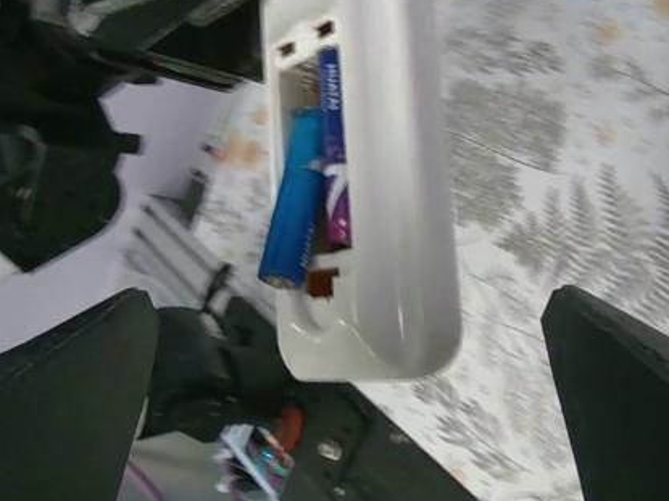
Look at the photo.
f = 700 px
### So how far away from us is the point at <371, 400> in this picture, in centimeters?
Maybe 52.4 centimeters.

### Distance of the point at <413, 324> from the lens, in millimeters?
Roughly 137 millimeters from the viewpoint.

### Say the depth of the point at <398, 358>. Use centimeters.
That's 13.9 centimeters.

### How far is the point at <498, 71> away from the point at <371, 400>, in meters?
0.256 meters or so.

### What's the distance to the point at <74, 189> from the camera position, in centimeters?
It's about 32.7 centimeters away.

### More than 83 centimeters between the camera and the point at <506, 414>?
No.

